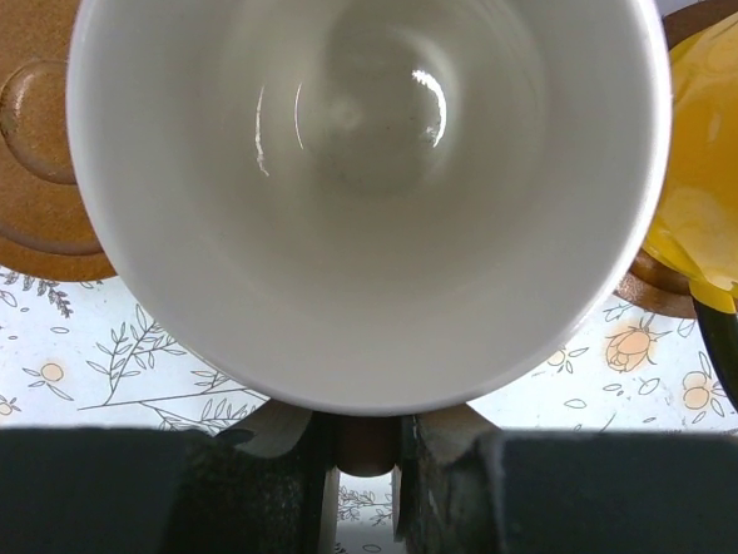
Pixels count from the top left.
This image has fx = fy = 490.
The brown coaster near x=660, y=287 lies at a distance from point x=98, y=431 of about 19.4 cm.
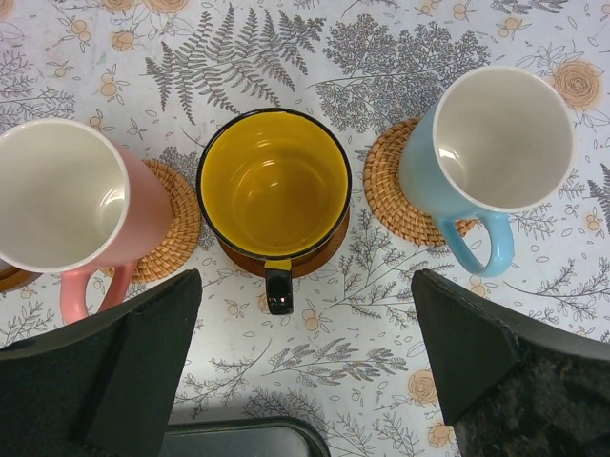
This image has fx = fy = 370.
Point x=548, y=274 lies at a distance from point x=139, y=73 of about 38.2 cm.
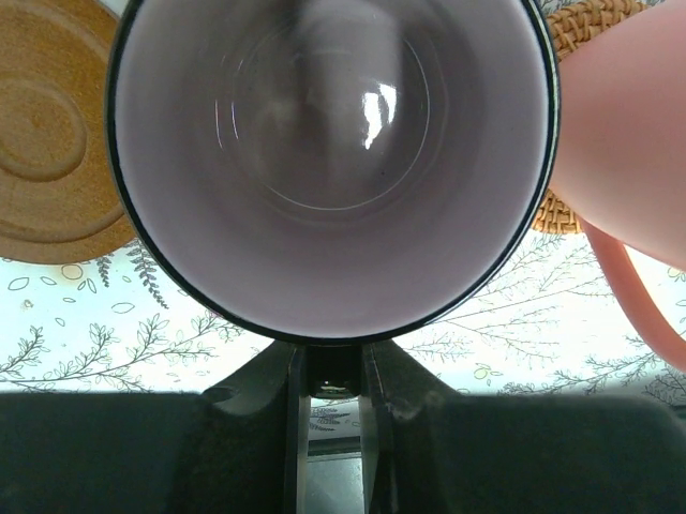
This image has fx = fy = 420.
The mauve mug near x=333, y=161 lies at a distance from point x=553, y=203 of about 11.0 cm.
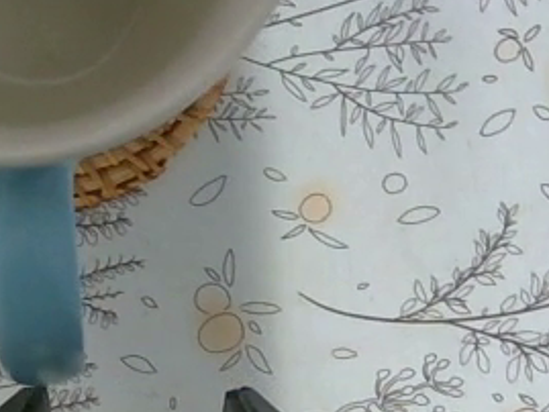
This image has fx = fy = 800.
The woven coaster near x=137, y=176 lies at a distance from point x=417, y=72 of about 7.9 cm.
